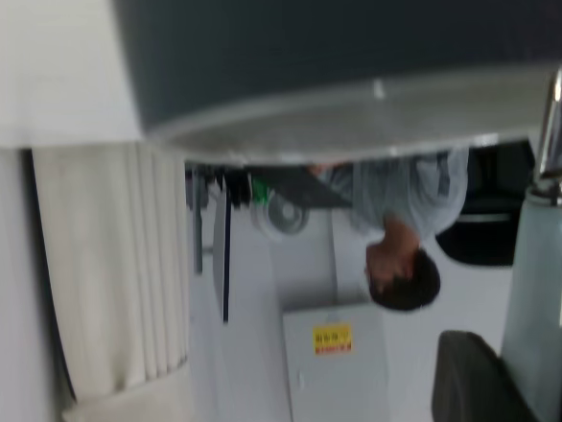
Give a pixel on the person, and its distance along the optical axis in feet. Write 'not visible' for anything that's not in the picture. (402, 239), 6.1 feet
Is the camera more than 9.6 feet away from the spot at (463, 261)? No
